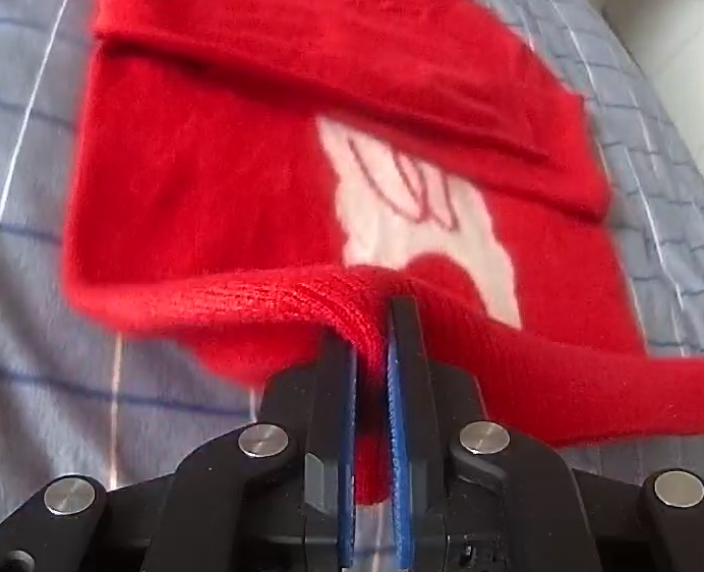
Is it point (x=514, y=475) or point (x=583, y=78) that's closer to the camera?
Should be point (x=514, y=475).

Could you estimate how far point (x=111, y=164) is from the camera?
Estimated at 0.222 m.

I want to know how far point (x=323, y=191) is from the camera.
I'd say 0.278 m.

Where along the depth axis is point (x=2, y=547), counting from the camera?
Maybe 0.061 m.

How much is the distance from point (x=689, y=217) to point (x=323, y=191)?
About 0.430 m.

